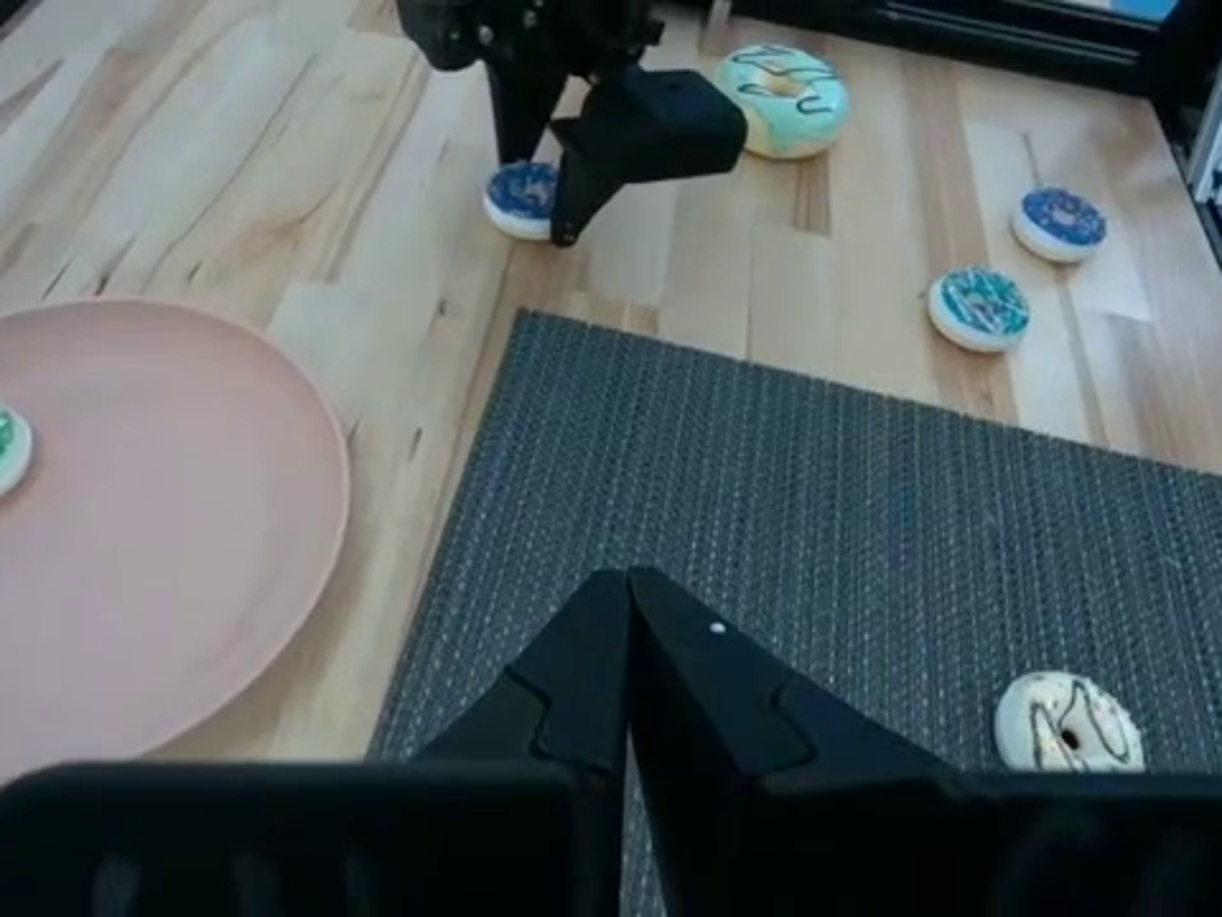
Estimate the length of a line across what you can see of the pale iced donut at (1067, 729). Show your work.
Actual size ~ 4.8 cm
Opposite edges: (996, 722), (1131, 722)
Size in the image = 1131 - 996 = 135 px
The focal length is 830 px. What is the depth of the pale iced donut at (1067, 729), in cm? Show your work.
Depth = focal length * actual size / size in the image = 830 * 4.8 / 135 = 29.5 cm
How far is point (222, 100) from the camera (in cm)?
45.6
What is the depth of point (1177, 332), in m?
0.438
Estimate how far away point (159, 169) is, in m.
0.421
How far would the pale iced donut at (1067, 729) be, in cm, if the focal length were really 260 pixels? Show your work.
Depth = focal length * actual size / size in the image = 260 * 4.8 / 135 = 9.2 cm
